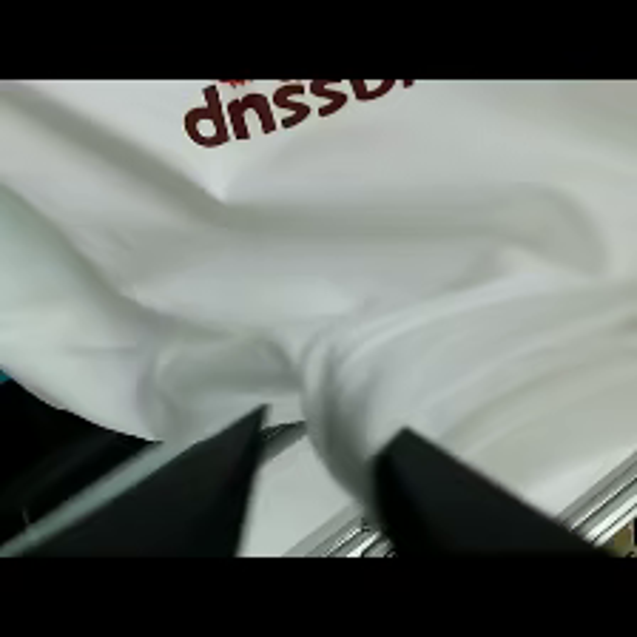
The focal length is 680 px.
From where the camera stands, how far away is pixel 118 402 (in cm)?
30.2

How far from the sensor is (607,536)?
50.2 centimetres

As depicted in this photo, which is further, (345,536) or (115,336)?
(345,536)

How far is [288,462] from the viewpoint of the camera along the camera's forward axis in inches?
14.62

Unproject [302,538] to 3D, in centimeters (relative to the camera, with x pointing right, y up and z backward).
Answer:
(0.3, -12.1, -39.2)

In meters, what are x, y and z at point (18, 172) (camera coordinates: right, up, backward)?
(-0.097, 0.055, -0.237)

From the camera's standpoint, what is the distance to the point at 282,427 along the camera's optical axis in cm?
36.3

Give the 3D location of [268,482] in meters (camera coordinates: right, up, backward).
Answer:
(-0.016, -0.083, -0.370)

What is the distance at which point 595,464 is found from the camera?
1.541ft

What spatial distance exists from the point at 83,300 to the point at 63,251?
0.078ft

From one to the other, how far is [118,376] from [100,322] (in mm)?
28

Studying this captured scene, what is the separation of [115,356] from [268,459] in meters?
0.112

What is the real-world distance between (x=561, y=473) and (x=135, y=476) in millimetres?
284

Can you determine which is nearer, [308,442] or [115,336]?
[115,336]

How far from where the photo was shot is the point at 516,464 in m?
0.424

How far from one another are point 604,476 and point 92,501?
0.349m

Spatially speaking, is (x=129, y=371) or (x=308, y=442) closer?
(x=129, y=371)

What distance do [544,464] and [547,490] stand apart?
3.4 centimetres

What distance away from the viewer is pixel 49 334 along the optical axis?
0.277 metres

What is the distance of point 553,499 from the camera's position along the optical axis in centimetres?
46.4

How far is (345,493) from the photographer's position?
0.395 metres
